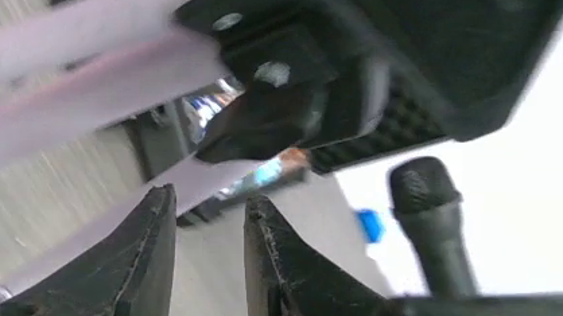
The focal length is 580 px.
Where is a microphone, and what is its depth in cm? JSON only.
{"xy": [426, 195], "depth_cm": 39.2}
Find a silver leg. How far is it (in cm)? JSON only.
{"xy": [120, 16], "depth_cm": 12.8}
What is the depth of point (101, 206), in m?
0.48
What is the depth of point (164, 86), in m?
0.16
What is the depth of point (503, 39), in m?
0.11
